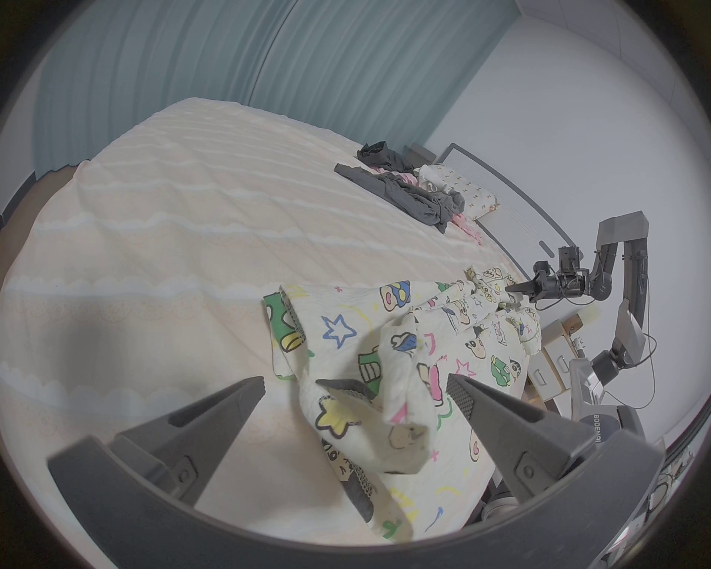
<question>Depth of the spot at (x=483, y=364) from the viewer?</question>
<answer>The spot at (x=483, y=364) sits about 17.6 cm away.</answer>
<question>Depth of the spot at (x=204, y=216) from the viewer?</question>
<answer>The spot at (x=204, y=216) sits about 15.6 cm away.</answer>
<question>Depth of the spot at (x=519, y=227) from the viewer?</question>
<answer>The spot at (x=519, y=227) sits about 113.1 cm away.</answer>
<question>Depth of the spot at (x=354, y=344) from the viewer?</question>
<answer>The spot at (x=354, y=344) sits about 12.1 cm away.</answer>
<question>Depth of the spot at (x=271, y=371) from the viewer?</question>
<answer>The spot at (x=271, y=371) sits about 10.8 cm away.</answer>
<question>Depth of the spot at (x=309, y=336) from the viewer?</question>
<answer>The spot at (x=309, y=336) sits about 10.9 cm away.</answer>
